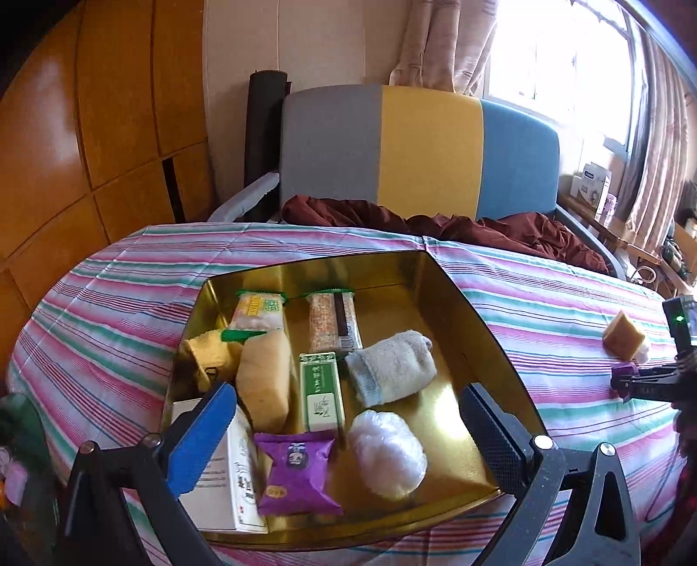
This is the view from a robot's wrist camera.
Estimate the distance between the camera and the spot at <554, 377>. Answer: Its depth is about 229mm.
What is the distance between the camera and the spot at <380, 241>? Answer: The depth is 441mm.
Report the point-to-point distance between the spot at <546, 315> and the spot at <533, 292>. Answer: Close to 53mm.
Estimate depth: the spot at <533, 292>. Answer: Maybe 349mm.
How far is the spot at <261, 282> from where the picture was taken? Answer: Estimated at 308mm.
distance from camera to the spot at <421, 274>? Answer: Close to 331mm.
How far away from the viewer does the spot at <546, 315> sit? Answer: About 309mm.
